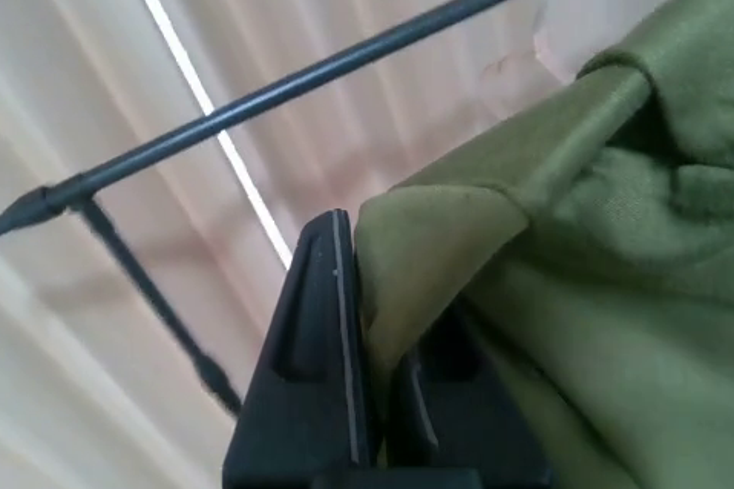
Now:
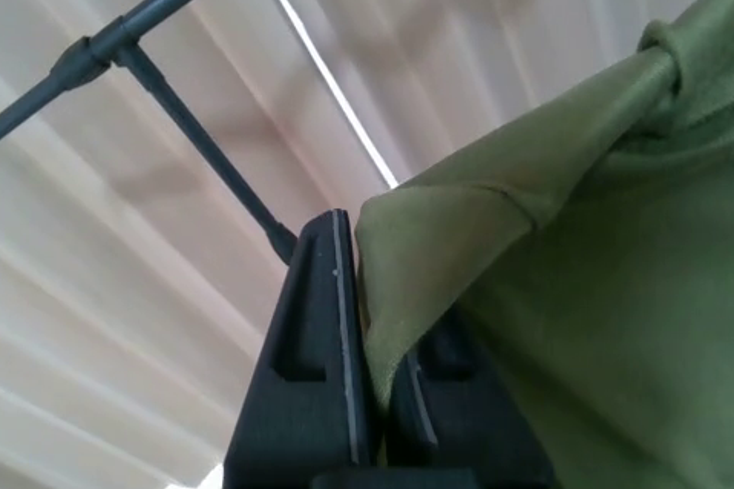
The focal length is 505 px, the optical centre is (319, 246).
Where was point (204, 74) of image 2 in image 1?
[145, 198]
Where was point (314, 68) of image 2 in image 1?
[248, 202]
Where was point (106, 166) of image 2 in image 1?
[34, 275]
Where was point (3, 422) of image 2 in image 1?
out of view
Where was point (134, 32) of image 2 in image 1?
[90, 189]
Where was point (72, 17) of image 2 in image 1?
[23, 141]
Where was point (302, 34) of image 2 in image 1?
[241, 174]
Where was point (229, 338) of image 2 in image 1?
[140, 447]
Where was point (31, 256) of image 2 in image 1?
out of view
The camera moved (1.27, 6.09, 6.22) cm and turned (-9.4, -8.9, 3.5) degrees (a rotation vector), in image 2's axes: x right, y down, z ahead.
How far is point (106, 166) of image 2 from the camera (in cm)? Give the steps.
Same point in image 1: (34, 275)
Lens distortion: small
Corrected for the turn = (34, 275) rotated by (9.4, 8.9, -3.5) degrees = (129, 207)
Parallax in y = 207 - 166 = 41 px
Pixels from centre = 207 - 246 = -39 px
Depth = (focal length × move down - pixels from centre × move ahead) / parallax = (505 × 6.09 - (-39) × 6.22) / 41 = (3075.45 - (-242.58)) / 41 = 3318.03 / 41 = 80.9 cm
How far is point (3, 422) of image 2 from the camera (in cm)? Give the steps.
Same point in image 1: out of view, so can't triangulate
Depth by eye ≈ 116.3 cm
